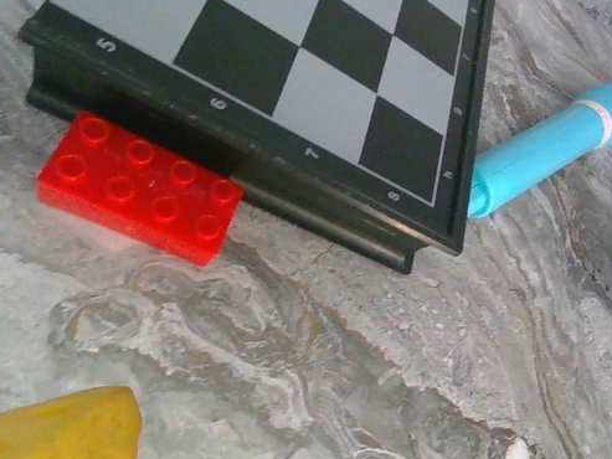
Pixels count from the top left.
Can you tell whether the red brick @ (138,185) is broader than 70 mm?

no

